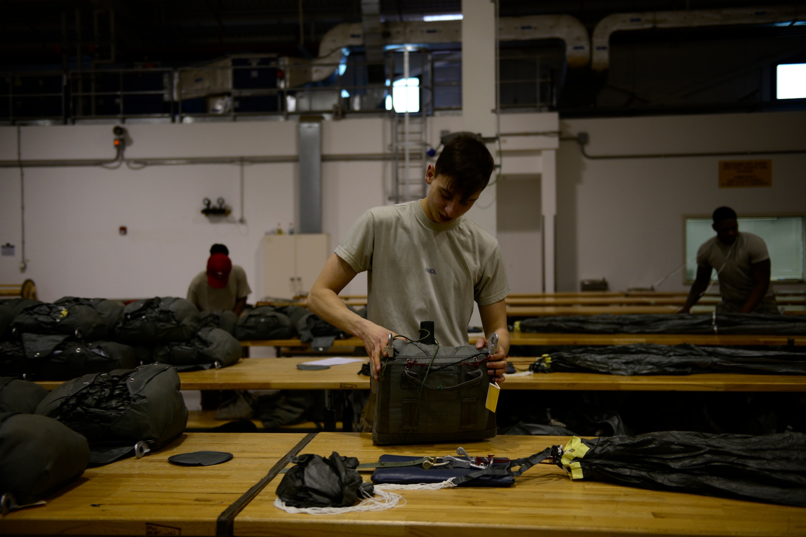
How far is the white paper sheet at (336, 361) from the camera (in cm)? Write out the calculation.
Edge pixels: (303, 364), (361, 358)
Actual size ≈ 35.5 cm
Apparent size = sqrt((361 - 303)^2 + (364 - 358)^2) = 58 px
Focal length ≈ 510 px
Distance = focal length * actual size / apparent size = 510 * 35.5 / 58 = 312.2 cm
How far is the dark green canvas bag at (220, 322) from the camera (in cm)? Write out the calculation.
Edge pixels: (201, 314), (236, 323)
Actual size ≈ 29.7 cm
Apparent size = sqrt((236 - 201)^2 + (323 - 314)^2) = 36 px
Distance = focal length * actual size / apparent size = 510 * 29.7 / 36 = 420.8 cm
